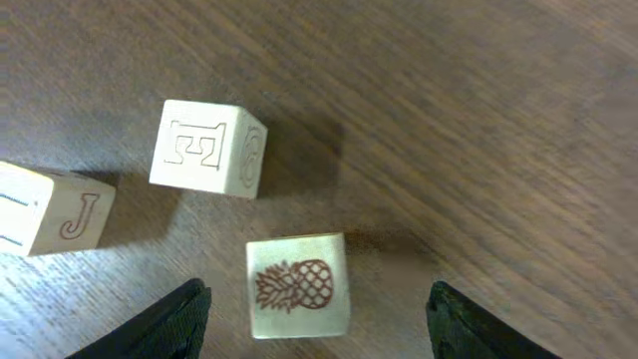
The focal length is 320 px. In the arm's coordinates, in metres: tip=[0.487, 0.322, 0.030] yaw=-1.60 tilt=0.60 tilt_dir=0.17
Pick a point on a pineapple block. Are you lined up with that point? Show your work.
Pineapple block: pixel (297, 285)
Spot straight below the gripper: (316, 295)
Offset right in the image: about -0.006 m
Offset up in the image: about 0.003 m
Image right, in the arm's axes = (cos(yaw), sin(yaw)) = (cos(-1.60), sin(-1.60)) = (-0.029, -1.000)
Image up, in the arm's axes = (-sin(yaw), cos(yaw)) = (1.000, -0.029)
Move = offset right * image right + offset up * image up = -0.006 * (-0.029, -1.000) + 0.003 * (1.000, -0.029) = (0.003, 0.006) m
Goal = tip + move = (0.487, 0.322) + (0.003, 0.006) = (0.490, 0.328) m
Distance to move = sqrt(0.003^2 + 0.006^2) = 0.007 m
Lined up (within 0.02 m)? 0.007 < 0.02, so yes
